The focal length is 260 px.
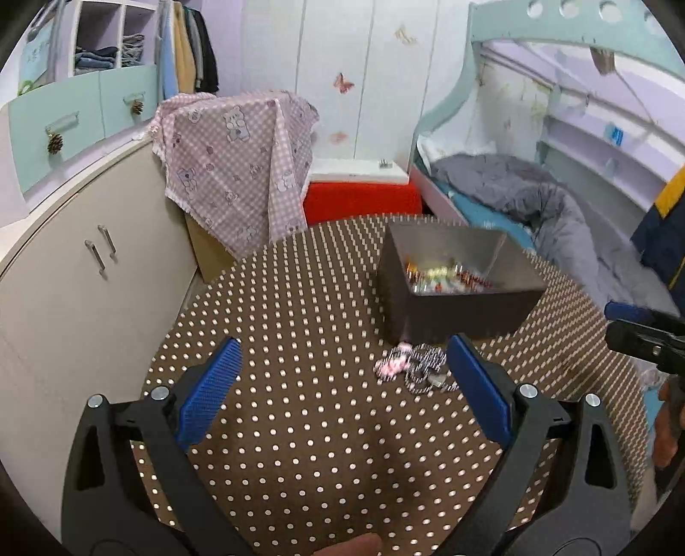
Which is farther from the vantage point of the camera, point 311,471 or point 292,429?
point 292,429

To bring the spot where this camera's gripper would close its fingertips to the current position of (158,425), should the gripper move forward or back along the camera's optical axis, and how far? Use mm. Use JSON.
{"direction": "back", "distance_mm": 81}

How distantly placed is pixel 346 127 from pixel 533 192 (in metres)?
1.112

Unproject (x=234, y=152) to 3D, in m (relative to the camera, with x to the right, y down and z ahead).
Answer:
(-0.377, -0.391, 0.802)

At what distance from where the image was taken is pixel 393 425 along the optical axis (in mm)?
159

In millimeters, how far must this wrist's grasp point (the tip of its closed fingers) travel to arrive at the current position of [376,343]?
94

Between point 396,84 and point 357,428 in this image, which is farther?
point 396,84

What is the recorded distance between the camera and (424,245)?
257 millimetres

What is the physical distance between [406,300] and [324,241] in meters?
0.166

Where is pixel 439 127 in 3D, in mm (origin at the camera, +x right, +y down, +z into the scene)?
(623, -894, 1476)

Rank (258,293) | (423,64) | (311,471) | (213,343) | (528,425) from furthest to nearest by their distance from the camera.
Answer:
(423,64)
(258,293)
(213,343)
(311,471)
(528,425)

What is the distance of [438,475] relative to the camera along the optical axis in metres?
0.127

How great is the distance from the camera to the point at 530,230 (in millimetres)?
1009

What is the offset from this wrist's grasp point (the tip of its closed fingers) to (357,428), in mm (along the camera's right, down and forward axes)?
(9, 78, 26)

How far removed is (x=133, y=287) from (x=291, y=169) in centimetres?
64.9

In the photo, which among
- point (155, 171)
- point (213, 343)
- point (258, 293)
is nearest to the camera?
point (213, 343)

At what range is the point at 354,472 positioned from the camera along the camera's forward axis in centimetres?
13.0

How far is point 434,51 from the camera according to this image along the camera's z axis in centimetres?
115.1

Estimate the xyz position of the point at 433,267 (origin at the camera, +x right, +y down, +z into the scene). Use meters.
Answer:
(0.098, 0.003, 0.278)

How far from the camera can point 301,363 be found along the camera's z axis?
0.194m

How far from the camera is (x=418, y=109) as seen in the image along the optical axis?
141.4cm

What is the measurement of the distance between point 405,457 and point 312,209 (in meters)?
1.356

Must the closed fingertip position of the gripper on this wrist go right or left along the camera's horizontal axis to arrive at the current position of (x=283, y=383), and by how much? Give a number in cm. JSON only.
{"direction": "left", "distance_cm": 4.5}

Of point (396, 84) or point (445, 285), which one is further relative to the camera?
point (396, 84)

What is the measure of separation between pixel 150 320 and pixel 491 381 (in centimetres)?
96.7

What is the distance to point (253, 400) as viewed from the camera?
0.165 metres

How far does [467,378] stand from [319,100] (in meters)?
1.614
